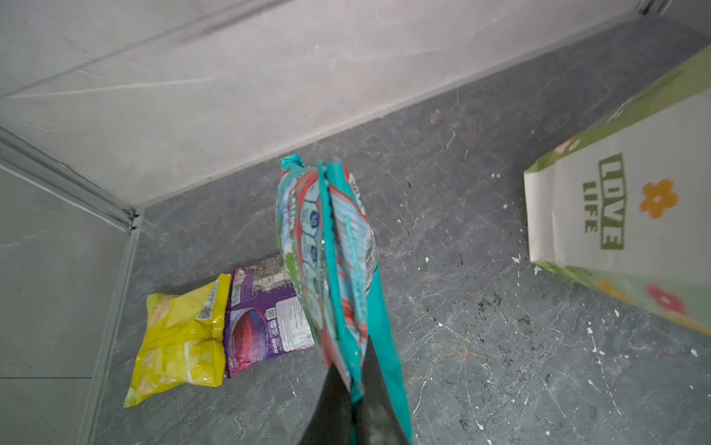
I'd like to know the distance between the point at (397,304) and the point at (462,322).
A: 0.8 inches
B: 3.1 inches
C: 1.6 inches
B
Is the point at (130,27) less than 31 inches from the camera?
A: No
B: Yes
B
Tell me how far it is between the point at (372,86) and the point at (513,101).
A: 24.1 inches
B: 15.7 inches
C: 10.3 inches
C
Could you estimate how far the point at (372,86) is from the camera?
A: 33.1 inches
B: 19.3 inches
B
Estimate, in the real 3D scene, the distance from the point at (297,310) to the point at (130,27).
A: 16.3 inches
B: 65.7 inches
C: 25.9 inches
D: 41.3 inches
A
